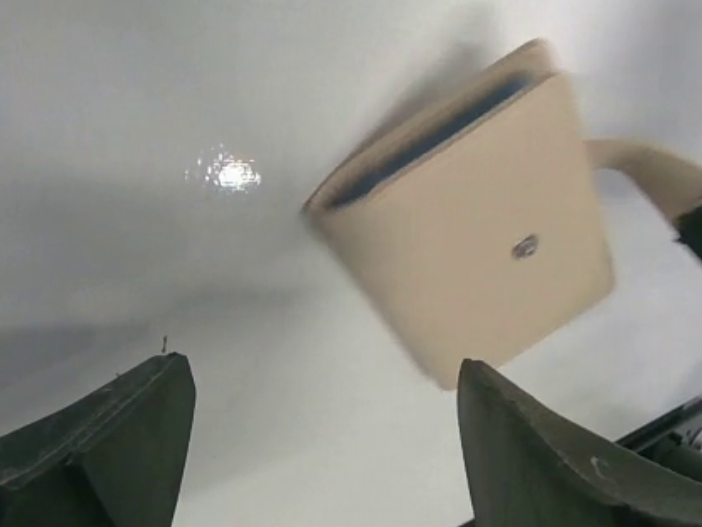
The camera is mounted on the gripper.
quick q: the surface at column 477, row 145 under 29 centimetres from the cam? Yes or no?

yes

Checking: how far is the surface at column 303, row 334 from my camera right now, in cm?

19.9 centimetres

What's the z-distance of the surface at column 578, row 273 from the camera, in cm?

21.9 centimetres

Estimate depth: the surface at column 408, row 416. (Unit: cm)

25.4 centimetres

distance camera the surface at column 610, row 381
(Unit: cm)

38.3 centimetres

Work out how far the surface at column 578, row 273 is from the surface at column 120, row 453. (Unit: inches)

6.5 inches

